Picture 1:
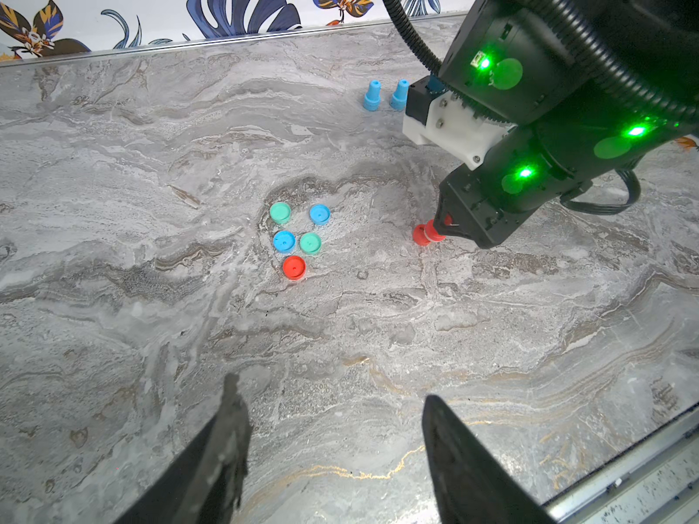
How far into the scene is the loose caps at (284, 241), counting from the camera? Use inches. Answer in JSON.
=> {"value_in": 13.8}
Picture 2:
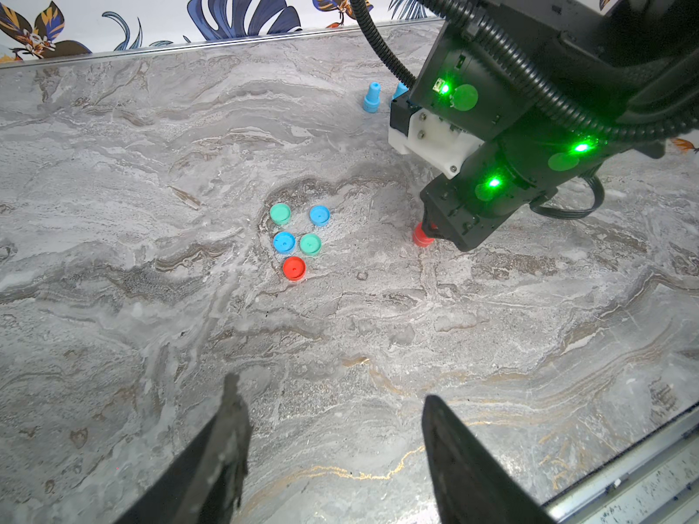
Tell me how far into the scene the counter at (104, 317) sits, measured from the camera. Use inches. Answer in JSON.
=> {"value_in": 11.6}
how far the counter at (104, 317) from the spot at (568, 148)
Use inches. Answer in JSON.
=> {"value_in": 16.3}
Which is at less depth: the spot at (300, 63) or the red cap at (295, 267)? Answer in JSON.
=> {"value": "red cap at (295, 267)"}
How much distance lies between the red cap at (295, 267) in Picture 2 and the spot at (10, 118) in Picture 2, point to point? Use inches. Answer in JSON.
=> {"value_in": 17.6}
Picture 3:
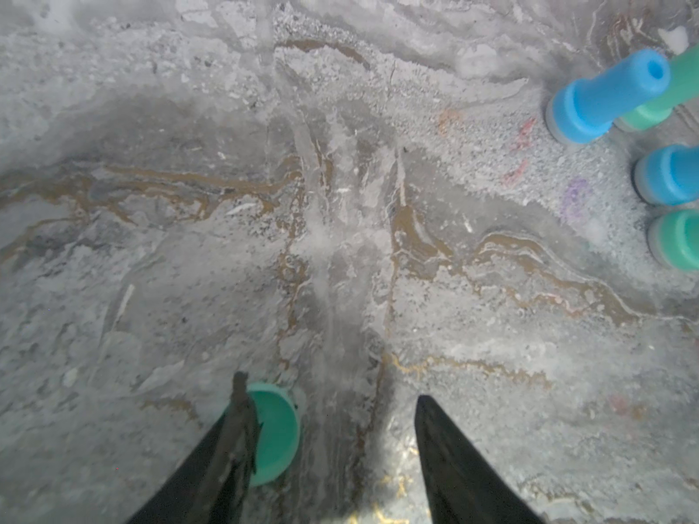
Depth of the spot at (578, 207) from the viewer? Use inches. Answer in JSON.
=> {"value_in": 5.3}
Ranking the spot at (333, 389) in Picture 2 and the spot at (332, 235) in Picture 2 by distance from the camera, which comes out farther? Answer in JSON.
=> {"value": "spot at (332, 235) in Picture 2"}
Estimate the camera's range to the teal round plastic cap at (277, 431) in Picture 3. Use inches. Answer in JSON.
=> {"value_in": 3.7}
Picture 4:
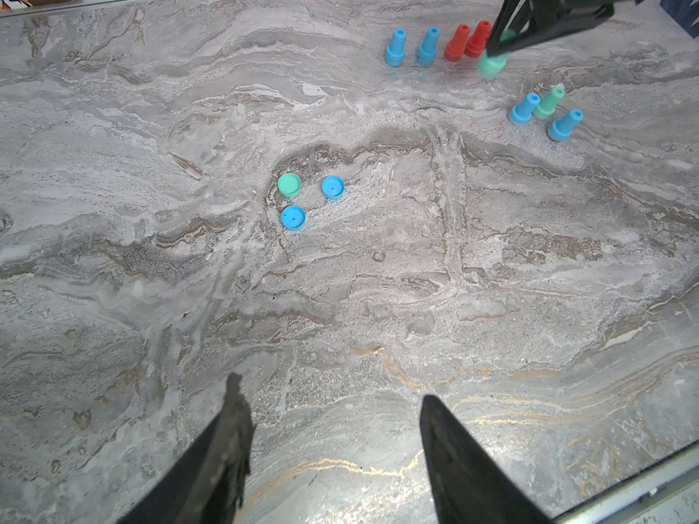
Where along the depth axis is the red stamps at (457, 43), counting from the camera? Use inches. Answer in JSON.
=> {"value_in": 16.0}
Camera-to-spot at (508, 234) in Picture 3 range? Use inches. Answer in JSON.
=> {"value_in": 4.9}
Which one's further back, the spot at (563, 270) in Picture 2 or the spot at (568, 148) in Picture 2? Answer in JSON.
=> {"value": "spot at (563, 270) in Picture 2"}
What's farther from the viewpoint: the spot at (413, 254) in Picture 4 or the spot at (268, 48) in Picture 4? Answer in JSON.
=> {"value": "spot at (268, 48) in Picture 4"}
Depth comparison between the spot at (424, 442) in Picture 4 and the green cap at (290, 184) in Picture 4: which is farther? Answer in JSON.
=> {"value": "green cap at (290, 184) in Picture 4"}
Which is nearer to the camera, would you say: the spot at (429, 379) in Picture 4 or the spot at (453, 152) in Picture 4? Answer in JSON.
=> {"value": "spot at (429, 379) in Picture 4"}
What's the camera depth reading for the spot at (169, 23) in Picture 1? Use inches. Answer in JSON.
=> {"value_in": 18.7}
